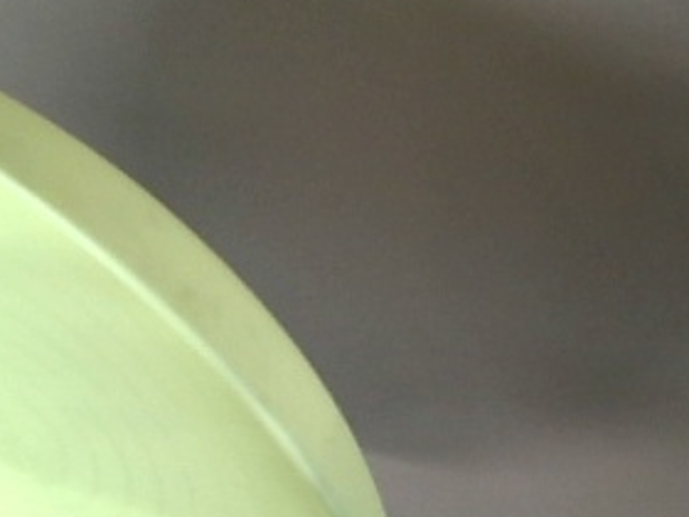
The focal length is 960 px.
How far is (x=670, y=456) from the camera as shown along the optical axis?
0.937 ft

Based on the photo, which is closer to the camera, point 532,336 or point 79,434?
point 79,434

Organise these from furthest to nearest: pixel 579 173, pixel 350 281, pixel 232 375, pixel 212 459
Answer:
pixel 350 281, pixel 579 173, pixel 212 459, pixel 232 375

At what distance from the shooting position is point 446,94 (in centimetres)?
25.3

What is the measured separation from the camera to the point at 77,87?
307mm

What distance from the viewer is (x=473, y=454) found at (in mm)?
321

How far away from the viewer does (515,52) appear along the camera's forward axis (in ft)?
0.781

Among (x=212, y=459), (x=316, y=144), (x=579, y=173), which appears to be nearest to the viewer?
(x=212, y=459)

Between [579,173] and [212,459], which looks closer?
[212,459]

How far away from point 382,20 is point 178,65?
69 mm

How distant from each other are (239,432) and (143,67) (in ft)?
0.539

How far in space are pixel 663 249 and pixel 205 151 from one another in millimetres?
140

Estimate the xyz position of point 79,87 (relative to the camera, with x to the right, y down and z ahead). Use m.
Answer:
(-0.081, -0.053, 0.307)

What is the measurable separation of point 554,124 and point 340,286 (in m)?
0.094

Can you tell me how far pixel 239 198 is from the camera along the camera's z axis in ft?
0.995

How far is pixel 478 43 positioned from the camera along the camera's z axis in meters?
0.241

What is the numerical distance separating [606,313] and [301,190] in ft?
0.321

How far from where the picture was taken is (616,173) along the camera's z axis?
24.4cm

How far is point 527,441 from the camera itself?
30.7 cm

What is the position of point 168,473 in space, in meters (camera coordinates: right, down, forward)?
(-0.031, 0.039, 0.174)

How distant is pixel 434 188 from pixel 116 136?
10.7 cm

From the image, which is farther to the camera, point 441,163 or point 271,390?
point 441,163

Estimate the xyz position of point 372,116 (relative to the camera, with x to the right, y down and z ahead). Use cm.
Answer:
(0.8, -3.9, 26.7)
